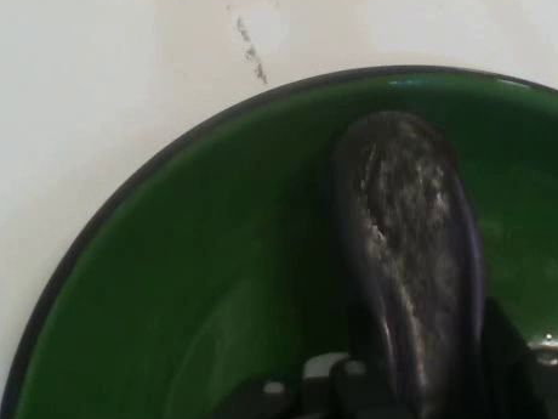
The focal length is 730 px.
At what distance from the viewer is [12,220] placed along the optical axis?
0.794ft

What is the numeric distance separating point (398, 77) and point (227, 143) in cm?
5.7

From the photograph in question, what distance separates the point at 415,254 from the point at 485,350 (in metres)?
0.026

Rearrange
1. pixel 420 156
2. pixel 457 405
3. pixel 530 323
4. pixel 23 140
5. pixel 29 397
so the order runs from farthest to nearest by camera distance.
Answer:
pixel 23 140, pixel 530 323, pixel 29 397, pixel 420 156, pixel 457 405

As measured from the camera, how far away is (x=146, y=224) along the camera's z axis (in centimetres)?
21.9

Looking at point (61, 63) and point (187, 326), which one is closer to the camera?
point (187, 326)

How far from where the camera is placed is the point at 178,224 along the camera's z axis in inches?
8.77

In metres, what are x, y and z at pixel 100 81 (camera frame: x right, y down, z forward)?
(-0.062, -0.044, 0.258)

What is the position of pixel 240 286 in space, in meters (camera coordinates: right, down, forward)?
(-0.012, 0.024, 0.227)

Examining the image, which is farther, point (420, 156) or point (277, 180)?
point (277, 180)

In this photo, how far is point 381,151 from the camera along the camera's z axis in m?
0.178

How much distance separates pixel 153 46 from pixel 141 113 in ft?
0.087

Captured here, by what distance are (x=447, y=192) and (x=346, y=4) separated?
0.119 m

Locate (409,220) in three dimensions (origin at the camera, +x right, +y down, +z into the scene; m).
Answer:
(0.030, 0.003, 0.170)

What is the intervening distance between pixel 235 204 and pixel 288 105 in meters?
0.035

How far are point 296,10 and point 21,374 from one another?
0.506 ft

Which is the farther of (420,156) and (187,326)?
(187,326)

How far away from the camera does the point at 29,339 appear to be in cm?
20.7

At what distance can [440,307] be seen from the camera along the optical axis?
0.161 metres

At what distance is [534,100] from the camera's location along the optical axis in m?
0.222

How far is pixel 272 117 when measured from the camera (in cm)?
22.4

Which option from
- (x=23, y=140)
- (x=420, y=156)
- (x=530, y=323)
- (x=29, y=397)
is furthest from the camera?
(x=23, y=140)

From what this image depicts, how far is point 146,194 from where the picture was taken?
0.712 ft
